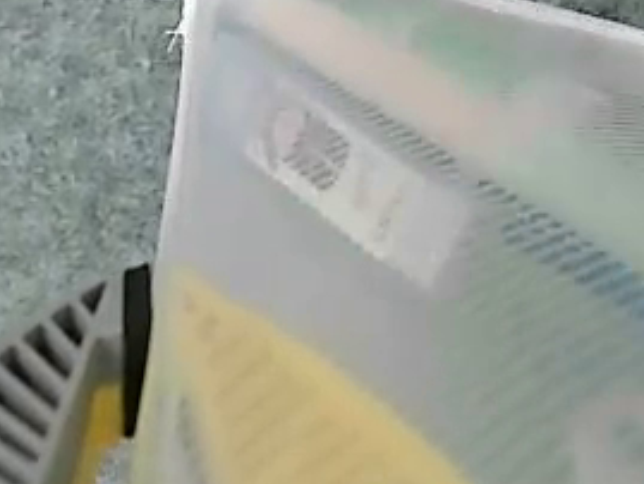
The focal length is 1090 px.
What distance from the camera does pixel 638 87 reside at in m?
0.201

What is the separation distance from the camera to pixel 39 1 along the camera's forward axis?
0.218 meters

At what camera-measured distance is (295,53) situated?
0.179 metres

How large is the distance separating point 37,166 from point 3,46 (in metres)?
0.027

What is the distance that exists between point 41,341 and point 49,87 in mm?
144

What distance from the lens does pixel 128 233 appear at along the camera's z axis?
0.773 feet

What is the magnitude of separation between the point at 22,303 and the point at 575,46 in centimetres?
12.9

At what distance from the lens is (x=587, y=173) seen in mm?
189

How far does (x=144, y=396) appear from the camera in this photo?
9.3 centimetres

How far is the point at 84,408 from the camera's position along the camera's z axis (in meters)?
0.085

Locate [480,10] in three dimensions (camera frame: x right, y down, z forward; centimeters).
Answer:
(2.9, -4.2, 19.8)

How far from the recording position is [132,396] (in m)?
0.093

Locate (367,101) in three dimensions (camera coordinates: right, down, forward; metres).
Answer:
(0.008, -0.023, 0.179)
